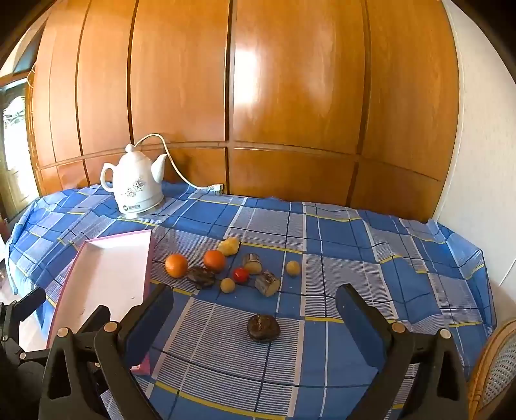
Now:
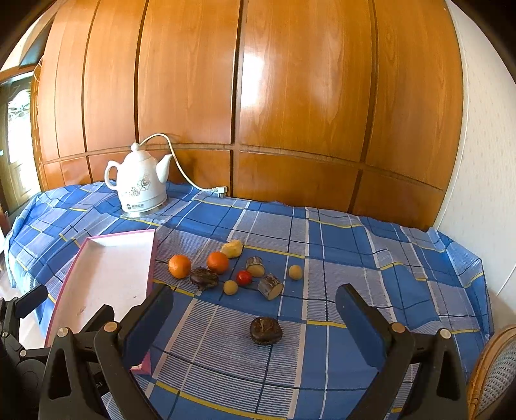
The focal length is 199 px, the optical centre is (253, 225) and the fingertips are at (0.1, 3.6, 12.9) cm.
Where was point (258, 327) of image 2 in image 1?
[256, 325]
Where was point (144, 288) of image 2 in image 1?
[141, 289]
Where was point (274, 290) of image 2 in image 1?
[271, 287]
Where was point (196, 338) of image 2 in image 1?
[194, 338]
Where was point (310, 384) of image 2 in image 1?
[310, 381]
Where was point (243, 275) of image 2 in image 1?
[240, 272]
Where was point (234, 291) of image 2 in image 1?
[231, 289]
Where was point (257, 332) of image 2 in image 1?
[254, 330]
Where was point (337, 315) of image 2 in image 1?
[336, 311]
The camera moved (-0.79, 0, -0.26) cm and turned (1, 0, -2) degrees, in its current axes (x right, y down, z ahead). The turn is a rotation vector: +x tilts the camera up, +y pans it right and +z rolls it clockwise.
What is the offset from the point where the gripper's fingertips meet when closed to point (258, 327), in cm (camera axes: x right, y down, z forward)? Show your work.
Match in image 1: (256, 325)
Lens distortion: small
Corrected for the turn = (256, 325) rotated by (-1, 0, 2) degrees = (252, 329)
Shift in x = 252 − 258 = -6 px, too small to triangulate
Depth ≈ 24.1 cm
Right of the camera ≈ 0.7 cm
Down from the camera ≈ 13.6 cm
Offset = (right, down, depth) − fingertips = (0.7, 13.6, 24.1) − (0.1, 3.6, 12.9) = (0.6, 10.0, 11.2) cm
Between the fingers? no
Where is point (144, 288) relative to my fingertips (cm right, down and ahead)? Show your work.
Match in image 1: (141, 289)
Lens distortion: too large to triangulate
Depth ≈ 29.2 cm
Right of the camera ≈ -18.8 cm
Down from the camera ≈ 10.8 cm
Offset = (right, down, depth) − fingertips = (-18.8, 10.8, 29.2) − (0.1, 3.6, 12.9) = (-18.9, 7.2, 16.3) cm
Between the fingers? no
